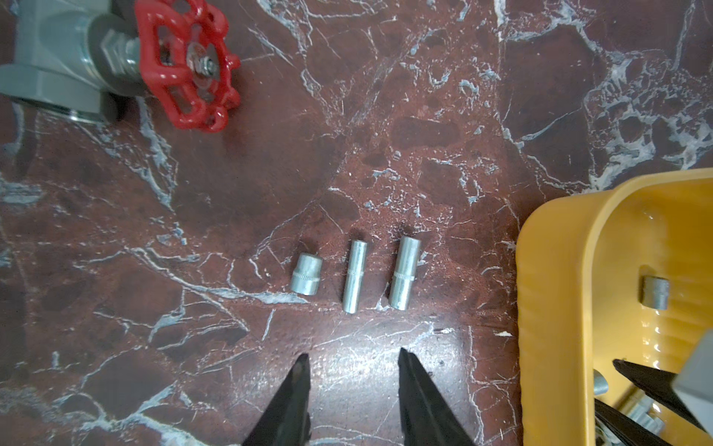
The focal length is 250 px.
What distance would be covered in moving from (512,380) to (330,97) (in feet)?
0.827

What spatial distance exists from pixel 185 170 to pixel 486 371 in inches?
10.32

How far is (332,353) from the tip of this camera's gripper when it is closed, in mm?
96

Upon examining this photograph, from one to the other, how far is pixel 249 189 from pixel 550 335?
0.705 feet

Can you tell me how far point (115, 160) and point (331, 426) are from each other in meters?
0.222

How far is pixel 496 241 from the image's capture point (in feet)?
0.650

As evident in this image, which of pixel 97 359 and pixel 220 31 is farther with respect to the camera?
pixel 97 359

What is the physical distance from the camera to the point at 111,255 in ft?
0.516

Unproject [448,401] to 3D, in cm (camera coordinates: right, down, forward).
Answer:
(7.3, 13.2, 19.7)

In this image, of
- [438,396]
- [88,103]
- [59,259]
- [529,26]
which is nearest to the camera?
[438,396]

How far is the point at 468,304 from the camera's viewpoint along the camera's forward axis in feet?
0.645

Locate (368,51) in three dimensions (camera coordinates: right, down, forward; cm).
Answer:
(0.9, -11.3, 17.6)

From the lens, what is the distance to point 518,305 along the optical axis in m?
0.196

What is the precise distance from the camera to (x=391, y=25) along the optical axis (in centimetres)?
17.8

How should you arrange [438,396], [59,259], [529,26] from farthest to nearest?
[529,26] > [59,259] > [438,396]

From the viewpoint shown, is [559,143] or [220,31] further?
[559,143]

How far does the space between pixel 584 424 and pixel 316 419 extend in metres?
0.164

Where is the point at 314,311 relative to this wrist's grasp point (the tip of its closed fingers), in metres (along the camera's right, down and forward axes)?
(-0.030, 0.009, 0.083)

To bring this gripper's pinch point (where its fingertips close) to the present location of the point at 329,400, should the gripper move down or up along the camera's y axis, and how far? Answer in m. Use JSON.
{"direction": "down", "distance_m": 0.071}

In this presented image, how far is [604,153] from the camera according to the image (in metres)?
0.210

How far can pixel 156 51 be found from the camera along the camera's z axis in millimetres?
104

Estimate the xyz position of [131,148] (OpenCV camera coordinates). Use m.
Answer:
(-0.141, -0.044, 0.156)

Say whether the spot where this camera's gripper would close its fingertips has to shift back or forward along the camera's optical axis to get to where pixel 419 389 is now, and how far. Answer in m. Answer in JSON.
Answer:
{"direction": "back", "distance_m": 0.021}

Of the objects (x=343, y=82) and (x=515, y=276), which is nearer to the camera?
(x=343, y=82)

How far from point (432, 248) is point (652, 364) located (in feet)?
0.761

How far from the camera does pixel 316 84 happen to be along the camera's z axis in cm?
17.2

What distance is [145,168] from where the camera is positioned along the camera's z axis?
0.518 feet
